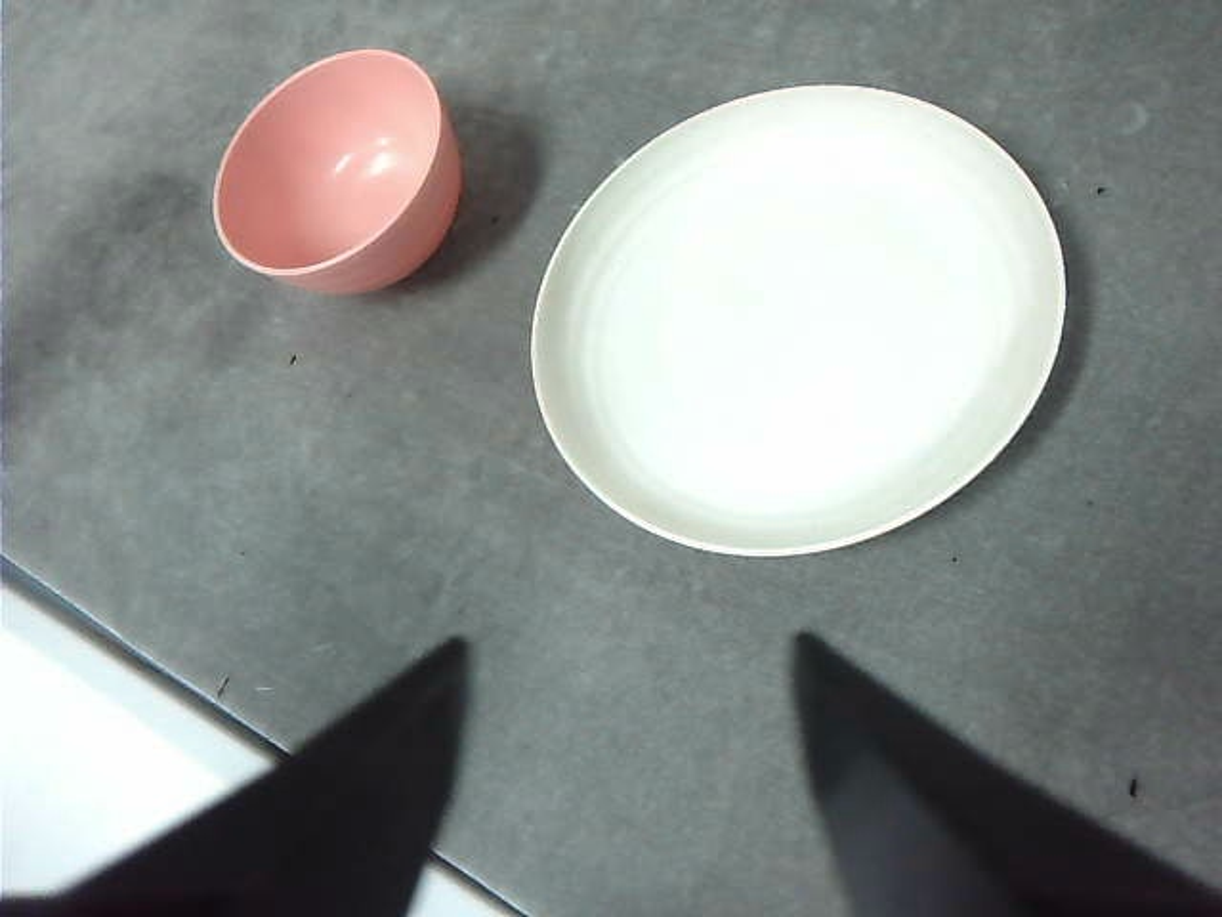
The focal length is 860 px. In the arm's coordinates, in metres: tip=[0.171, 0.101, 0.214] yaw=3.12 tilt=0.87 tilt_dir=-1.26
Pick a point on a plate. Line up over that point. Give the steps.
Plate: at (799, 316)
Where the gripper would land: (830, 777)
Error right in the image ≈ 0.005 m (measured in the arm's xy plane; from this camera angle, the point appears left of the landing spot)
Error up in the image ≈ 0.174 m
Image right, in the arm's axes = (cos(yaw), sin(yaw)) = (cos(3.12), sin(3.12)) = (-1.000, 0.022)
Image up, in the arm's axes = (-sin(yaw), cos(yaw)) = (-0.022, -1.000)
Move = error right × image right + error up × image up = 0.005 × (-1.000, 0.022) + 0.174 × (-0.022, -1.000) = (-0.009, -0.174) m
Goal = tip + move = (0.171, 0.101) + (-0.009, -0.174) = (0.162, -0.073) m
Length of the move = √((-0.009)² + (-0.174)²) = 0.174 m
Lined up before moving (within 0.02 m)? 0.174 ≥ 0.02, so no
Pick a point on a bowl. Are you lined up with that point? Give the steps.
Bowl: at (338, 172)
Where the gripper would land: (830, 777)
Error right in the image ≈ -0.218 m
Error up in the image ≈ 0.295 m
Image right, in the arm's axes = (cos(yaw), sin(yaw)) = (cos(3.12), sin(3.12)) = (-1.000, 0.022)
Image up, in the arm's axes = (-sin(yaw), cos(yaw)) = (-0.022, -1.000)
Move = error right × image right + error up × image up = -0.218 × (-1.000, 0.022) + 0.295 × (-0.022, -1.000) = (0.212, -0.300) m
Goal = tip + move = (0.171, 0.101) + (0.212, -0.300) = (0.383, -0.199) m
Length of the move = √(0.212² + (-0.300)²) = 0.367 m
Lined up (within 0.02 m)? 0.367 ≥ 0.02, so no
